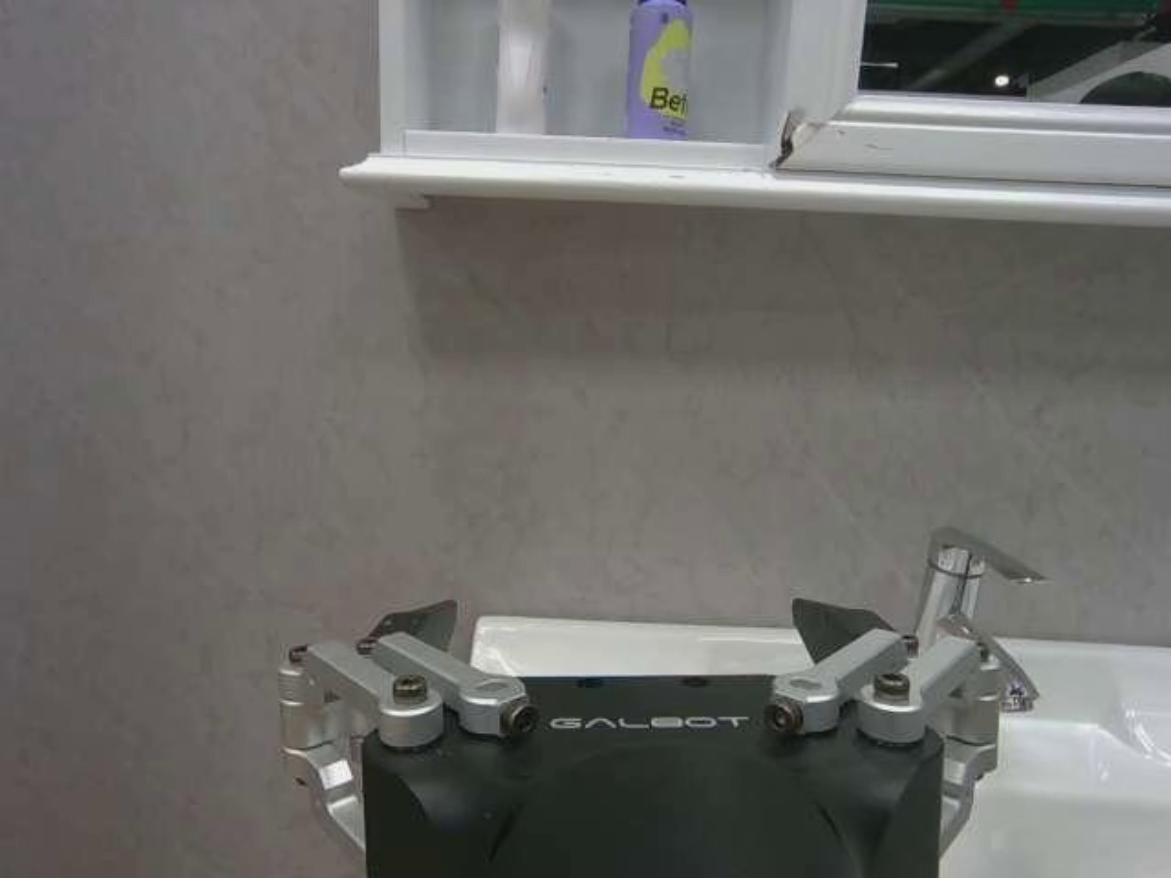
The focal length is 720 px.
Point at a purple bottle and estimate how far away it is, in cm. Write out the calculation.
Pixel: (661, 74)
Edges: (629, 68), (689, 70)
Span in the image = sqrt((689 - 629)**2 + (70 - 68)**2) = 60 px
True span ~ 4.2 cm
Depth = focal length * true span / span in the image = 720 * 4.2 / 60 = 50.4 cm
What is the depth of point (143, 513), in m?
0.661
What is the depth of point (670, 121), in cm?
49.9
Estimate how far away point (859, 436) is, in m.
0.628
